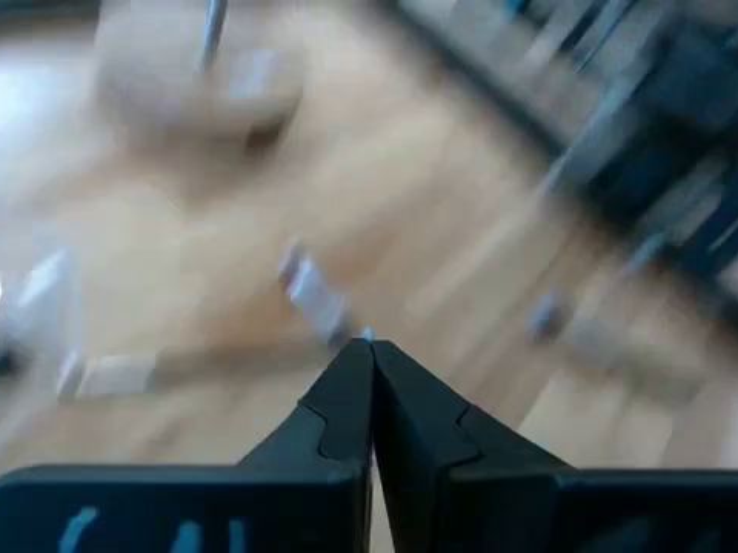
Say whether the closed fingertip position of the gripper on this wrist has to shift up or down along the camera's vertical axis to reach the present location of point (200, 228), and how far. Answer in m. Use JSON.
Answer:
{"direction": "up", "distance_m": 0.049}

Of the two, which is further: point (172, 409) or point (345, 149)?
point (345, 149)

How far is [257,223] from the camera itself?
31.1 cm

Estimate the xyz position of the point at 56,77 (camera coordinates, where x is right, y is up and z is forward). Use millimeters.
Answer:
(-204, 130, 309)

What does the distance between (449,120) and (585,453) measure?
1.004 ft

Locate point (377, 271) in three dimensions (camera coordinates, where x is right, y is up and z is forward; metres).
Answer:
(0.005, 0.003, 0.331)

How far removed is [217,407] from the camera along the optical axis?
23.9 cm

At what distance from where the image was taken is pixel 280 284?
29.3cm

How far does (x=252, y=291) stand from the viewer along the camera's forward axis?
283 millimetres

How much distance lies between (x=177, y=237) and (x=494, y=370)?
0.699 feet

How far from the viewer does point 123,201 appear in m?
0.279

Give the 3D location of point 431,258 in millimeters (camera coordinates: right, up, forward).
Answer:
(43, 12, 358)

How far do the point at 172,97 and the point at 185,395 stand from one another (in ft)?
0.587

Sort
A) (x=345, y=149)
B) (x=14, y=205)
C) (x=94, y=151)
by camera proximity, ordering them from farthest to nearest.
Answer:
(x=345, y=149) > (x=94, y=151) > (x=14, y=205)

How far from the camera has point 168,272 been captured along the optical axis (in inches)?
10.49

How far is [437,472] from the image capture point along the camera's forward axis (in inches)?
2.47

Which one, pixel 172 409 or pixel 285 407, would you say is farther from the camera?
pixel 285 407

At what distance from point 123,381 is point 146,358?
0.015 metres

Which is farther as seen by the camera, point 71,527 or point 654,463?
point 654,463

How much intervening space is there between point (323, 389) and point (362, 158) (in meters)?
0.329

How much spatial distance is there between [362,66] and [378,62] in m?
0.026

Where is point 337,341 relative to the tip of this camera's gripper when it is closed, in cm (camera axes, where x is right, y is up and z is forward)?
(-2.0, -1.8, 17.8)

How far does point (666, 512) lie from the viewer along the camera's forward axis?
0.123 ft

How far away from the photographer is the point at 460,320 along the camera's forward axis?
338 mm

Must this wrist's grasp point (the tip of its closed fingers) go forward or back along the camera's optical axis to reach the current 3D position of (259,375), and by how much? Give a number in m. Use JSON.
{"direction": "forward", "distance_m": 0.147}

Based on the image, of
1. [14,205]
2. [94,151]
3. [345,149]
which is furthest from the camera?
[345,149]

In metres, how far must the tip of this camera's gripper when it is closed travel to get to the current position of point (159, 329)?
0.176
